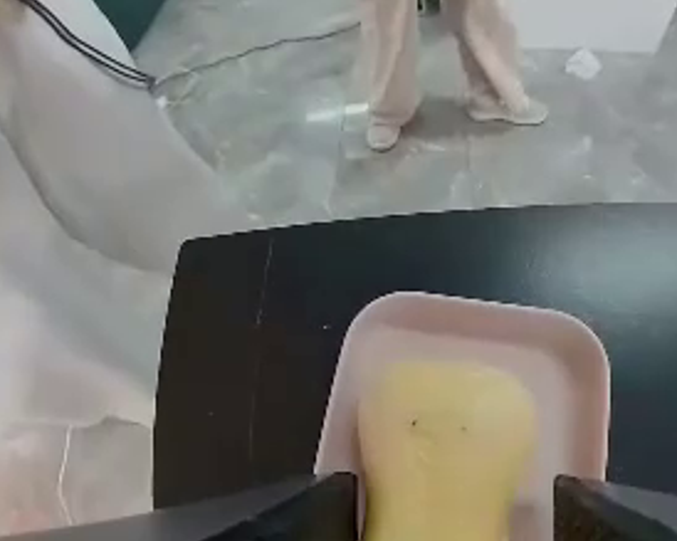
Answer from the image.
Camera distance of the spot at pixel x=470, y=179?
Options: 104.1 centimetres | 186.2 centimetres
104.1 centimetres
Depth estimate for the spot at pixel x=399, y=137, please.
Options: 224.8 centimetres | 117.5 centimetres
117.5 centimetres
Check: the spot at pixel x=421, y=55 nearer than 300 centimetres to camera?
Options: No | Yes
Yes
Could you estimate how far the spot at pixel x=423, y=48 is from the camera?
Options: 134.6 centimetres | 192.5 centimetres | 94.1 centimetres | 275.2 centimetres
134.6 centimetres
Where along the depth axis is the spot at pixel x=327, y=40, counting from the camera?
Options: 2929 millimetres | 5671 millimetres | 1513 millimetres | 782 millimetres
1513 millimetres
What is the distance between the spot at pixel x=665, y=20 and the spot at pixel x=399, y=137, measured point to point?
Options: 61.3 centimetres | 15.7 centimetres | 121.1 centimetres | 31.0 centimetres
121.1 centimetres
